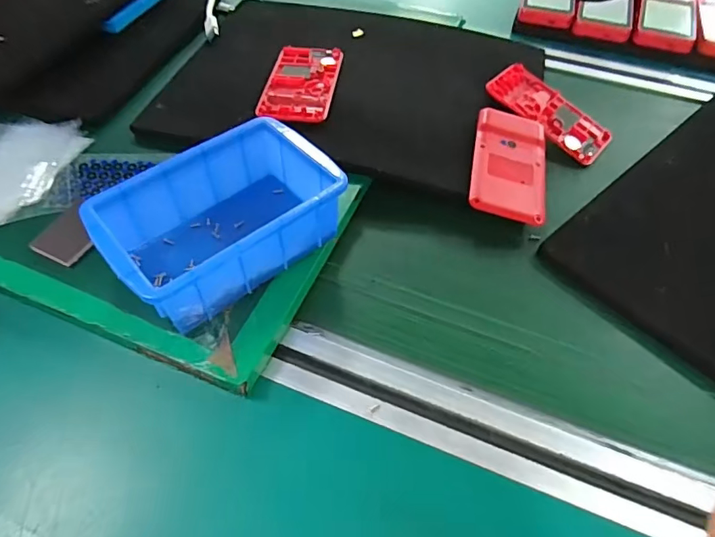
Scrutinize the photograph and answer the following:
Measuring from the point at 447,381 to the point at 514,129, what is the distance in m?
0.242

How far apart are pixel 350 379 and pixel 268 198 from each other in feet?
0.507

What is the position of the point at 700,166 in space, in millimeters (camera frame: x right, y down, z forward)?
(313, -93, 442)

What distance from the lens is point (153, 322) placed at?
318 mm

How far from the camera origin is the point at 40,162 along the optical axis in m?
0.397

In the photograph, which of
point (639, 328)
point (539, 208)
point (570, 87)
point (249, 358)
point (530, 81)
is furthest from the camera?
point (570, 87)

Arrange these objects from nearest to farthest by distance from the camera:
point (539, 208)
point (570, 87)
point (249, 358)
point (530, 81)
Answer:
point (249, 358) → point (539, 208) → point (530, 81) → point (570, 87)

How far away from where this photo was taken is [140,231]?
33.4 centimetres

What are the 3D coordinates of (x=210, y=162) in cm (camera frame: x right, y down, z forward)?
(-10.5, -7.6, 34.8)

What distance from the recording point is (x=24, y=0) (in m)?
0.497

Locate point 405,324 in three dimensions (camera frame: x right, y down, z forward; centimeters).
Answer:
(3.4, 4.1, 35.0)

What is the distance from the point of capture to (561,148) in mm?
448

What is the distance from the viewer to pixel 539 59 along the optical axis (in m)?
0.518

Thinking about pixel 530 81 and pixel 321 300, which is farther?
pixel 530 81

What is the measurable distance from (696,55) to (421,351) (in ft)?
1.655

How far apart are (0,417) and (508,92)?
48.8 cm

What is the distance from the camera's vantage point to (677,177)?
42.9 centimetres

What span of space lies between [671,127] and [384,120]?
0.282 meters

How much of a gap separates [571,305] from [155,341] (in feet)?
0.941

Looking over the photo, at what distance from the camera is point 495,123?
0.429 metres

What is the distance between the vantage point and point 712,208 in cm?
40.7

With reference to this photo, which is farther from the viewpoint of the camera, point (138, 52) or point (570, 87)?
point (570, 87)
